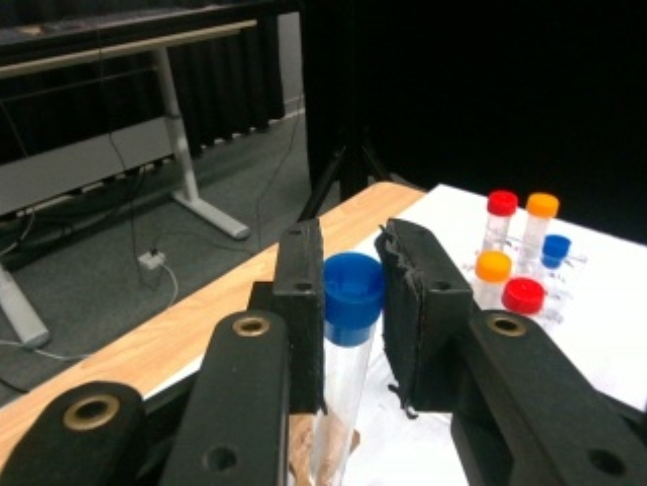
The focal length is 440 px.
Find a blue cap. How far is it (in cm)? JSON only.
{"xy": [354, 284], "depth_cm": 9.2}
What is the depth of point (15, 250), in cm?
164.9
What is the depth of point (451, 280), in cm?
7.6
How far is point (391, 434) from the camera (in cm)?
31.1
